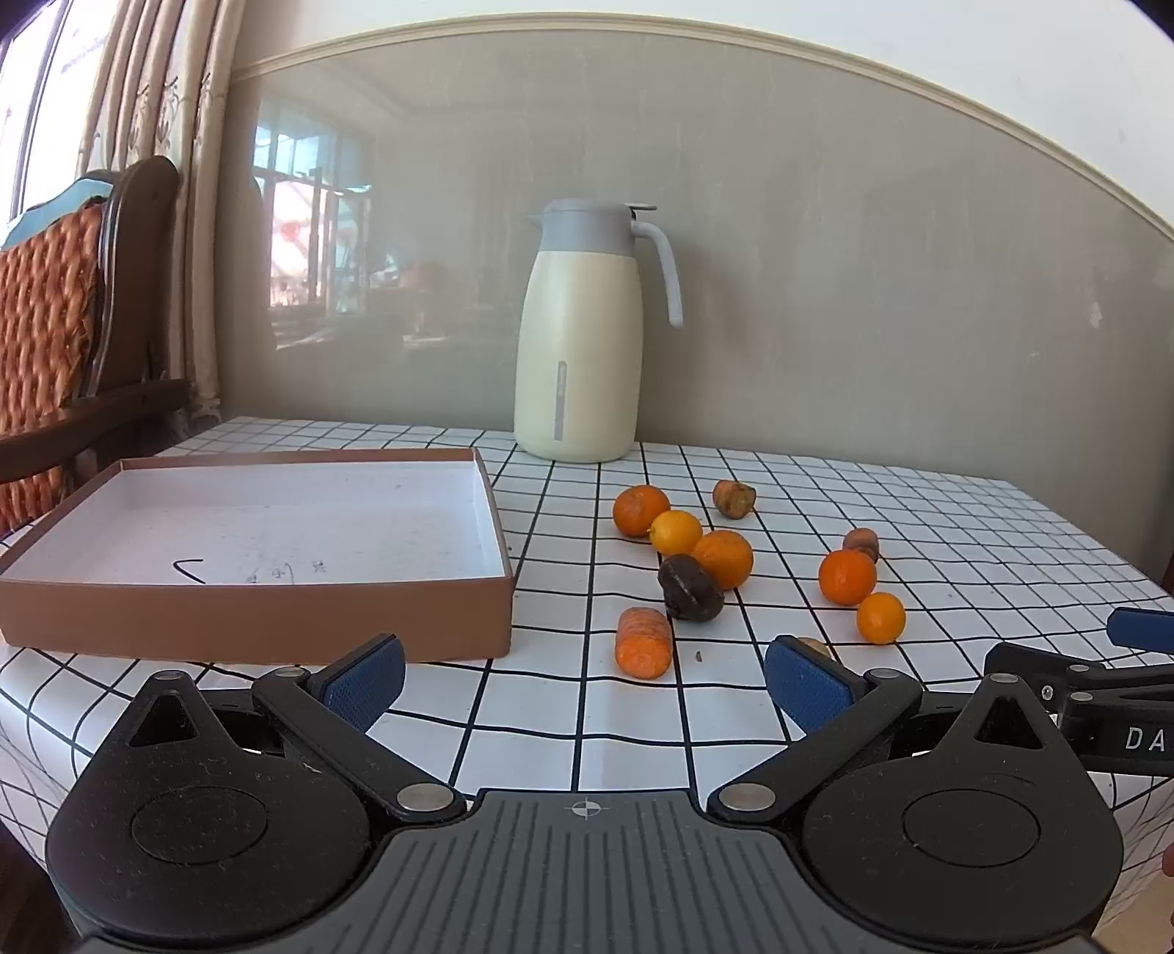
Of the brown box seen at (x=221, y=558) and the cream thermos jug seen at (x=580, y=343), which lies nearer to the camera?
brown box

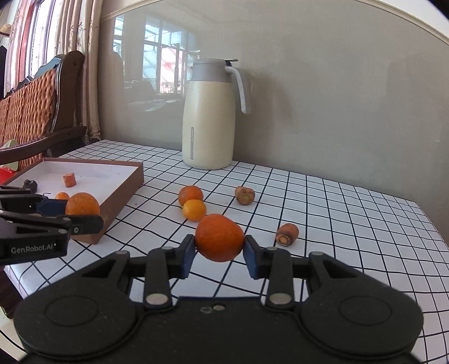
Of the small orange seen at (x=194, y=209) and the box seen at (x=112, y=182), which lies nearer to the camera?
small orange

